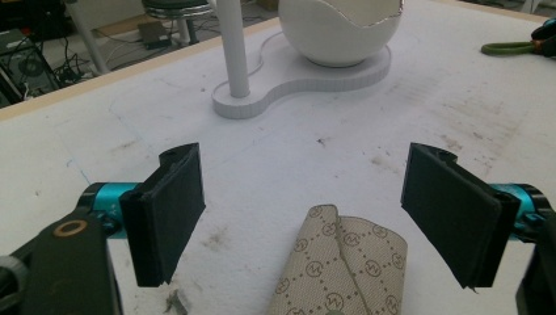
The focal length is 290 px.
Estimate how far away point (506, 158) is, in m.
0.239
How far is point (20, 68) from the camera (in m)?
1.200
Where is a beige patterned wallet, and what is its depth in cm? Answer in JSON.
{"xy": [341, 267], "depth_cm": 13.9}
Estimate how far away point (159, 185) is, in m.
0.073
